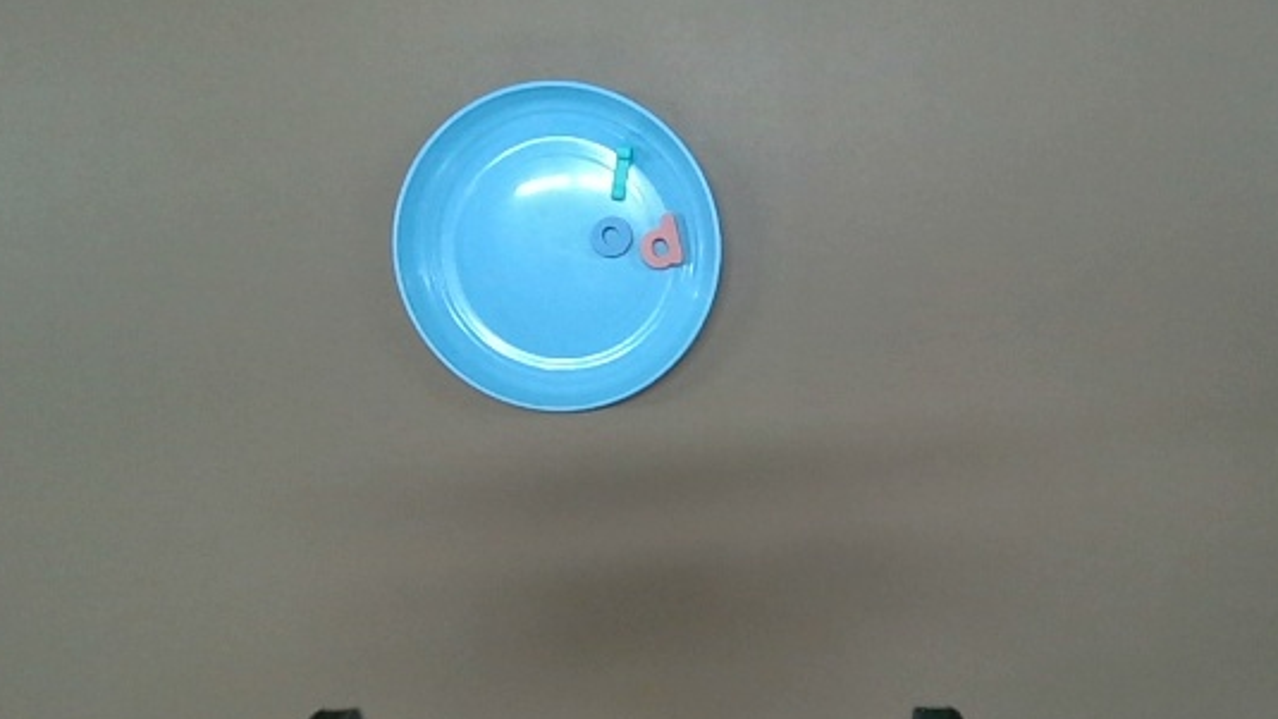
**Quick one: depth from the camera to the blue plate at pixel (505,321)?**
Close to 58.3 centimetres.

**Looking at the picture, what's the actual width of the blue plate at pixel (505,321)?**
Just about 19.9 centimetres.

